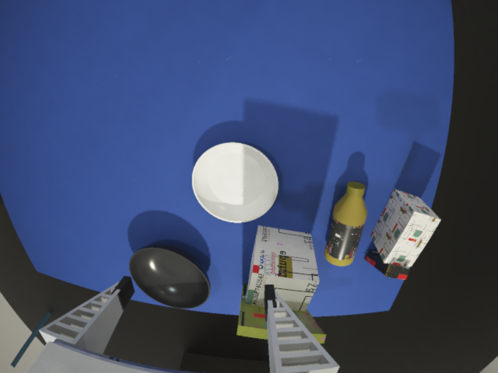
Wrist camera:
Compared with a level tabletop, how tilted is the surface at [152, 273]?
36 deg
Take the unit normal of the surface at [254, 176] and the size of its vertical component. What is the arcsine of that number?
90 deg
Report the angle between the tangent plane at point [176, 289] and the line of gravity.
52 deg
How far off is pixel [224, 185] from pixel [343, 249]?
9.2 inches
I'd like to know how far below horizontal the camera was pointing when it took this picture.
65 deg
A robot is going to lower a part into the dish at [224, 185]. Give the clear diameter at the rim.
5.4 inches
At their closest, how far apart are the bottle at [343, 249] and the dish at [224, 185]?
4.0 inches
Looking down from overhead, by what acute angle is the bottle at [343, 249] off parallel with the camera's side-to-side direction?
89 deg
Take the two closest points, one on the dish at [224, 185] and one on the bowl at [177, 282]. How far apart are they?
4.0 inches
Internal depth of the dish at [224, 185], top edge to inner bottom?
0.9 inches
